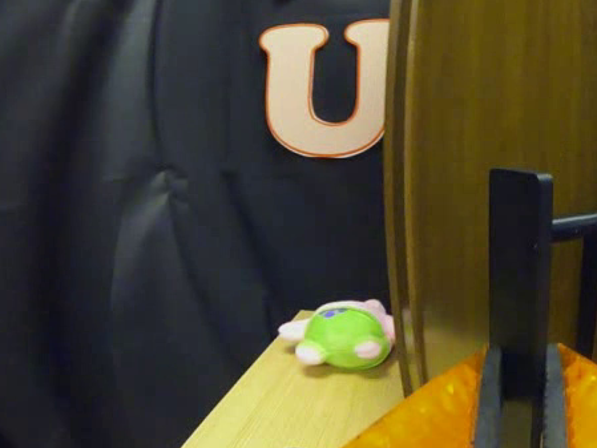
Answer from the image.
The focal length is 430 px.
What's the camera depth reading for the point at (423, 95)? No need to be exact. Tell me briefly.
The camera is 32 centimeters from the point at (423, 95).

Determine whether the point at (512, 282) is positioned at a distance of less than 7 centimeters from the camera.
No.

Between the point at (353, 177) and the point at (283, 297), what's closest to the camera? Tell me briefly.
Going with the point at (353, 177).

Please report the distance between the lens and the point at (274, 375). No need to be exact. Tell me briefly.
72 centimeters or so.

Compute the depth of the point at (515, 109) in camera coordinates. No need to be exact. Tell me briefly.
19 centimeters, roughly.

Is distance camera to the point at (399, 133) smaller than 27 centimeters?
No.

